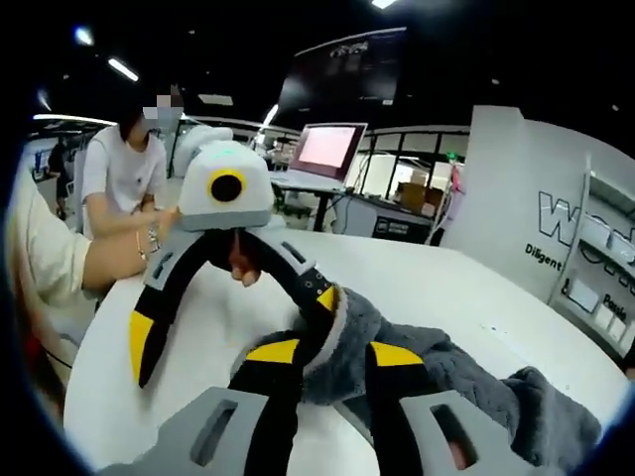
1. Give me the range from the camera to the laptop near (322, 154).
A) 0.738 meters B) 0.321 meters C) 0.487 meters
A
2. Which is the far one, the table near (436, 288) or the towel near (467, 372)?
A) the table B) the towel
A
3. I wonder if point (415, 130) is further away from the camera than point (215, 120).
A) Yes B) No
B
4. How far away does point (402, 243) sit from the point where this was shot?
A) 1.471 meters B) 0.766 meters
B
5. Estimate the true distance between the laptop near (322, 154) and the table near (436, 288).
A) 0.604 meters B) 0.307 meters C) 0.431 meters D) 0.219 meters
A
